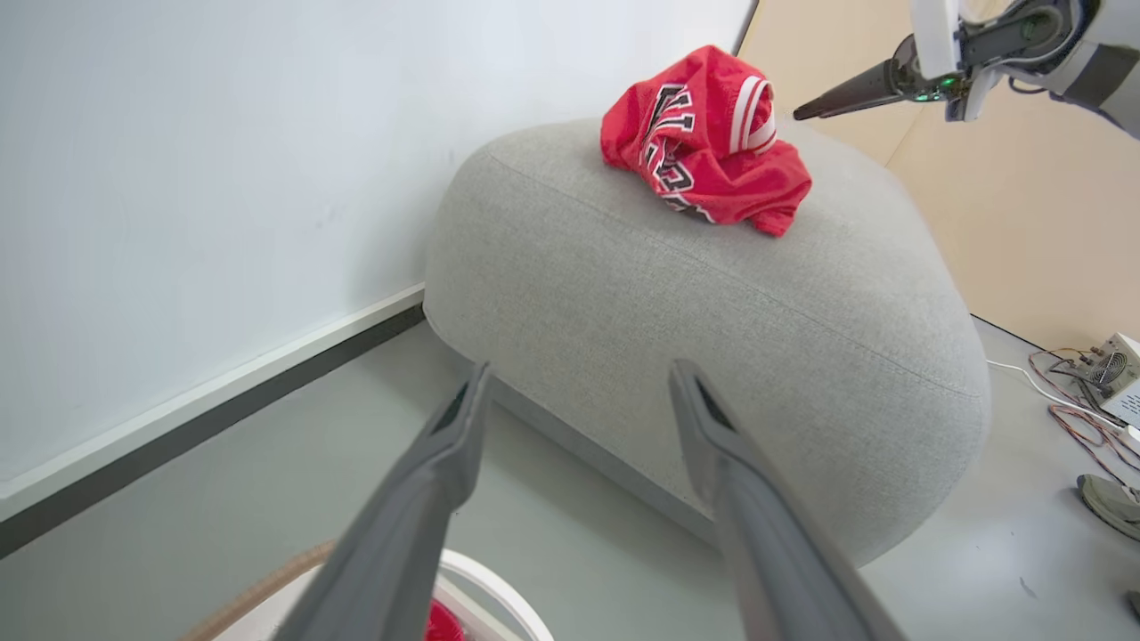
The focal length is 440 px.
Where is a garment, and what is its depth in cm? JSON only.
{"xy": [690, 121], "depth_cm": 34.5}
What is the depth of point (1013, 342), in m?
1.276
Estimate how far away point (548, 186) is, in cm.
40.9
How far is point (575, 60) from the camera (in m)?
0.706
